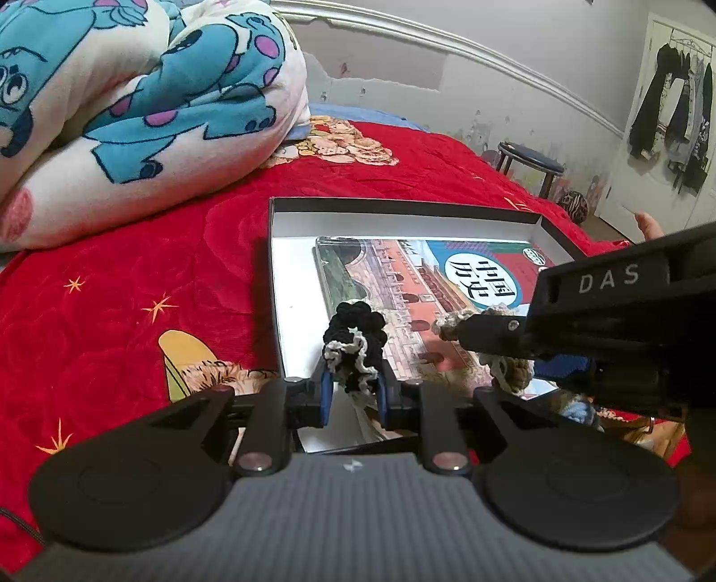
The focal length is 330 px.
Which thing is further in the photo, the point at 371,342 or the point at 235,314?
the point at 235,314

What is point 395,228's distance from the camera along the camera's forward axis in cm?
31.7

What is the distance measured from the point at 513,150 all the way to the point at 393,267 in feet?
3.831

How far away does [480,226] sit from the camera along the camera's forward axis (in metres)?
0.346

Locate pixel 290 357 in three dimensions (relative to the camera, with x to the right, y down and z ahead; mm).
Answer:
(-38, 44, 197)

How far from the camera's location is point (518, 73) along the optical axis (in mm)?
1259

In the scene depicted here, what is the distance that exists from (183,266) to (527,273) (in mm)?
325

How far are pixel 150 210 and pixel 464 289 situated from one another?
31.1cm

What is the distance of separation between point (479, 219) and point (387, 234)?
0.112 metres

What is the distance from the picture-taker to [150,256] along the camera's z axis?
0.813 ft

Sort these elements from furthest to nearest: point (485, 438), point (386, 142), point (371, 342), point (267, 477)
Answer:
point (386, 142) > point (371, 342) > point (485, 438) > point (267, 477)

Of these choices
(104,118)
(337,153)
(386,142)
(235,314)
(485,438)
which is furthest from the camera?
(386,142)

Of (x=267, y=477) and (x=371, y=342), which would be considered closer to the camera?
(x=267, y=477)

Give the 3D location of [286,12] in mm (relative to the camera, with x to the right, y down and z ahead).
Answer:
(-221, -890, 801)

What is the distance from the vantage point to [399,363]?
20.6 centimetres

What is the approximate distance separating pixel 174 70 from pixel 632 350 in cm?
40.1

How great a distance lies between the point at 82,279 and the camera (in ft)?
0.674

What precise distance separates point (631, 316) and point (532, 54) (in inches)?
72.44

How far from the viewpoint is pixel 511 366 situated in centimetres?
14.1

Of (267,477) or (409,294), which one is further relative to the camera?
(409,294)

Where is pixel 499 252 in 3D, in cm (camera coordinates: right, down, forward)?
(15.5, -3.5, 33.1)

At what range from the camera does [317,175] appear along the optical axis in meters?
0.424

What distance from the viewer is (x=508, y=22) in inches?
41.65
